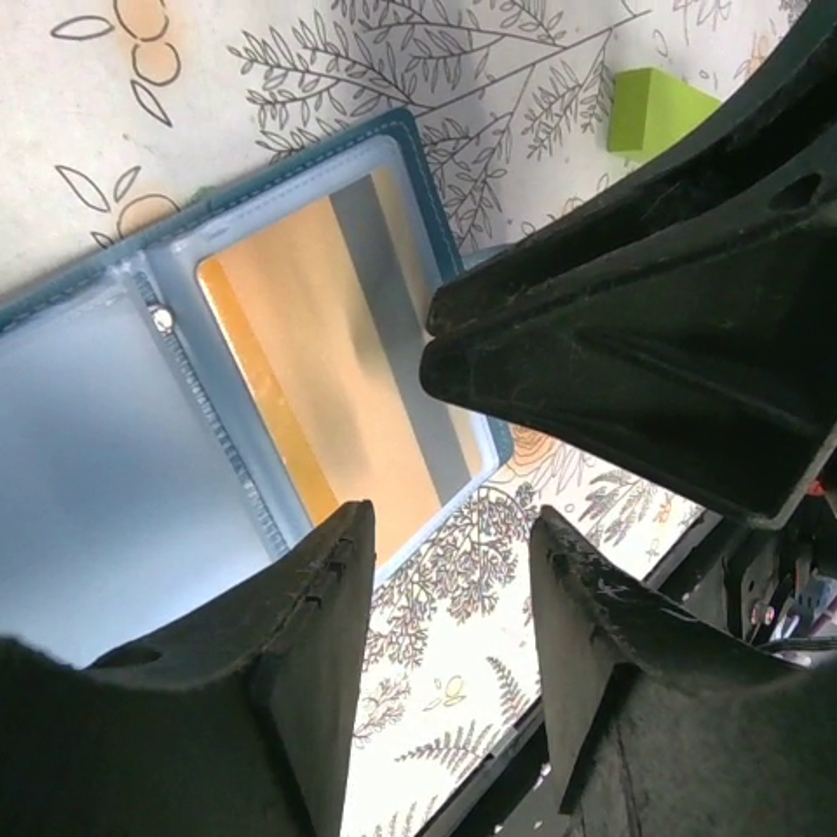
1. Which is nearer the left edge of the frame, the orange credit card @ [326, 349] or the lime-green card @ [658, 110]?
the orange credit card
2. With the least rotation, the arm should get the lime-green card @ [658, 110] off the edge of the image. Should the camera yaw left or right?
left
